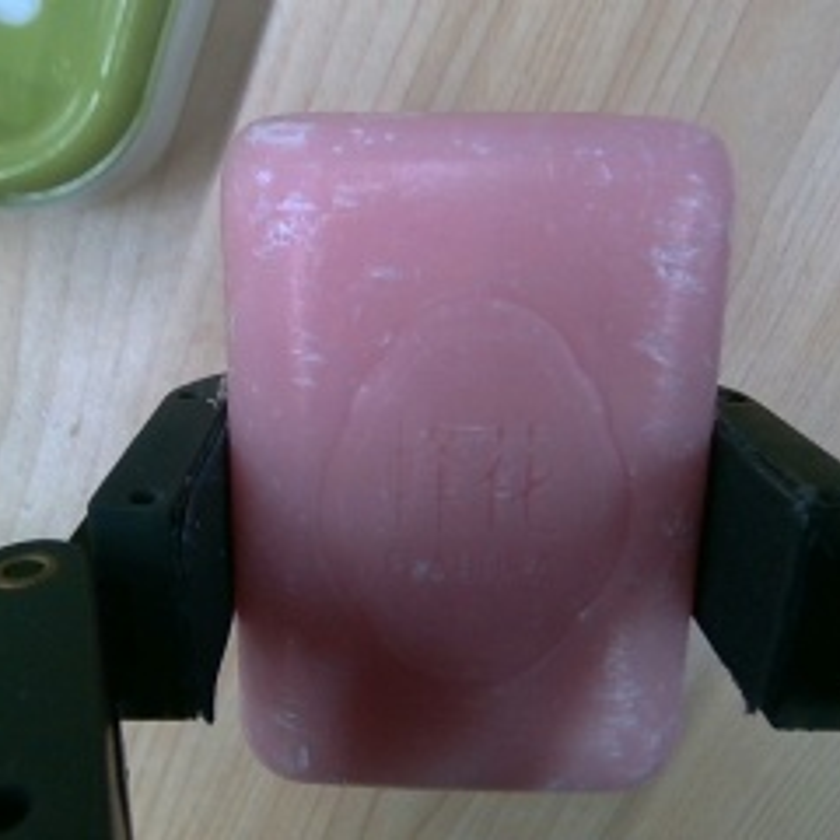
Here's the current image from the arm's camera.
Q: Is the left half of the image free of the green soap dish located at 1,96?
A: no
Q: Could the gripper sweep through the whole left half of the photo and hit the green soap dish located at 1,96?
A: yes
